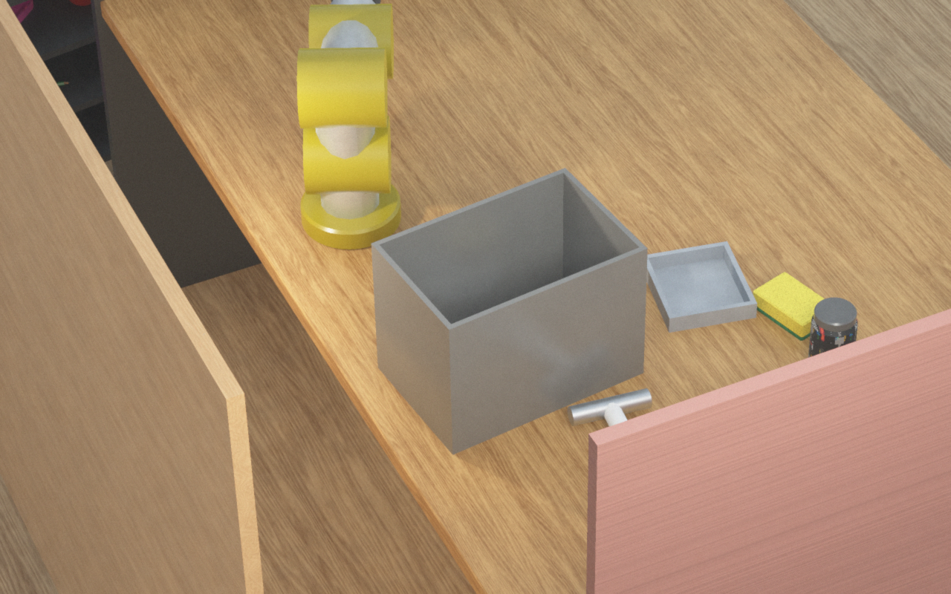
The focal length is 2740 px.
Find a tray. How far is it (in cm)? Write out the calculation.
Pixel: (699, 286)
Edges: (652, 294), (745, 278)
Size in pixels = √((745 - 652)² + (294 - 278)²) = 94 px
Real size ≈ 13.5 cm
Depth = focal length · real size / size in pixels = 2740 · 13.5 / 94 = 393.5 cm
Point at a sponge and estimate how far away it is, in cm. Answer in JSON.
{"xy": [787, 304], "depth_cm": 375.6}
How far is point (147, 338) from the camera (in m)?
3.08
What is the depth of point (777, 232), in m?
3.92
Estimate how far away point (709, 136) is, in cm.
409.3
